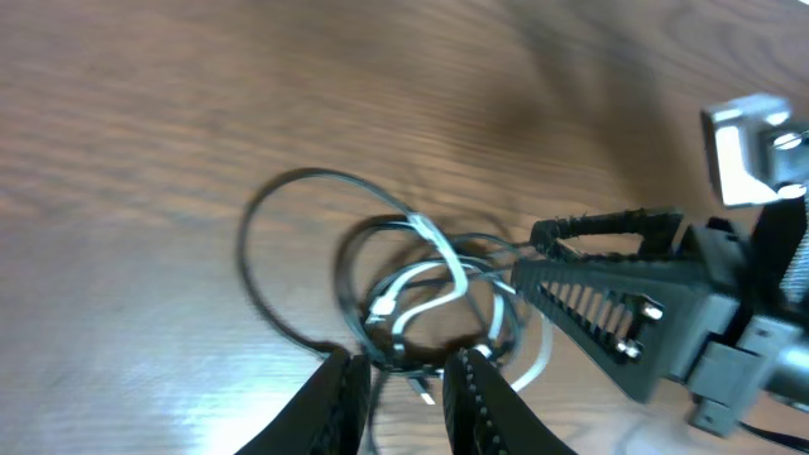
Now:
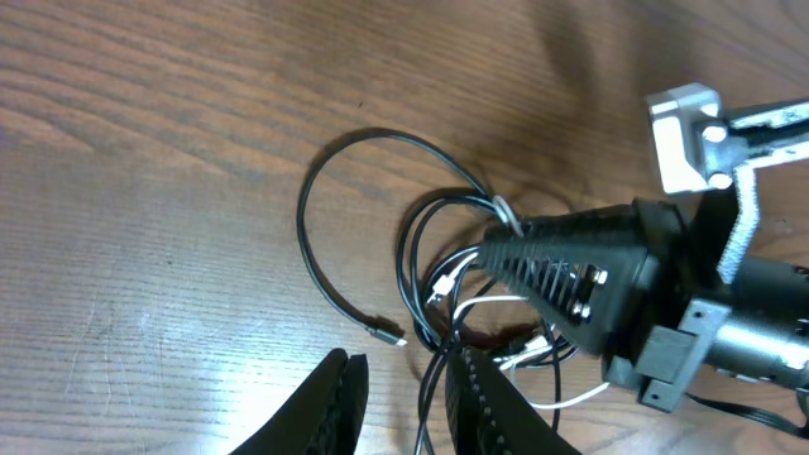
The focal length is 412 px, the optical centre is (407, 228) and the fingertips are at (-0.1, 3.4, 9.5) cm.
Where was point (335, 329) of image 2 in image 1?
[284, 357]
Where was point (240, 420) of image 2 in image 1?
[203, 452]
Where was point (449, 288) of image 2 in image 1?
[391, 308]
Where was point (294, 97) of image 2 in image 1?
[227, 148]
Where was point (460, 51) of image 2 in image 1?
[379, 94]
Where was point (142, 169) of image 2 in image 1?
[86, 226]
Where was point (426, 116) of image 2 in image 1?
[352, 154]
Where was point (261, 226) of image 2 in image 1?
[203, 268]
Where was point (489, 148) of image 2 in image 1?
[415, 177]
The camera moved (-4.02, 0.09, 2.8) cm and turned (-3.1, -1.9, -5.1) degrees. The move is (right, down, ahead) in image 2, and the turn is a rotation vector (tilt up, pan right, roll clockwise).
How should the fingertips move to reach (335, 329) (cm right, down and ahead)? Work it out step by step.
In image 1: (284, 357)
Lens distortion: small
Corrected for the turn = (284, 357) rotated by (3.1, 1.9, 5.1) degrees = (291, 321)
Parallax in x = 291 - 335 = -44 px
Pixels from centre = 291 - 407 = -116 px
Depth = (focal length · move right - pixels from centre · move ahead) / parallax = (412 · (-4.02) - (-116) · 2.8) / (-44) = (-1656.24 - (-324.8)) / (-44) = -1331.44 / (-44) = 30.3 cm
Right of the camera = (x - centre x) · depth / focal length = (335 - 407) · 30.3 / 412 = -5.3 cm
Down from the camera = (y - centre y) · depth / focal length = (329 - 228) · 30.3 / 412 = 7.4 cm
From the fingertips = (right, down, depth) - fingertips = (-5.3, 7.4, 30.3) - (-0.1, 3.4, 9.5) = (-5.2, 4.0, 20.8) cm
Between the fingers? no
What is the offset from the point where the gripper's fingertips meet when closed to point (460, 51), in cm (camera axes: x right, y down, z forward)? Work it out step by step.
In image 1: (379, 94)
Lens distortion: small
Corrected for the turn = (379, 94) rotated by (3.1, 1.9, 5.1) degrees = (406, 68)
Parallax in x = 406 - 460 = -54 px
Pixels from centre = 406 - 407 = -1 px
Depth = (focal length · move right - pixels from centre · move ahead) / parallax = (412 · (-4.02) - (-1) · 2.8) / (-54) = (-1656.24 - (-2.8)) / (-54) = -1653.44 / (-54) = 30.6 cm
Right of the camera = (x - centre x) · depth / focal length = (460 - 407) · 30.6 / 412 = 3.9 cm
Down from the camera = (y - centre y) · depth / focal length = (51 - 228) · 30.6 / 412 = -13.1 cm
From the fingertips = (right, down, depth) - fingertips = (3.9, -13.1, 30.6) - (-0.1, 3.4, 9.5) = (4.0, -16.5, 21.1) cm
Between the fingers? no
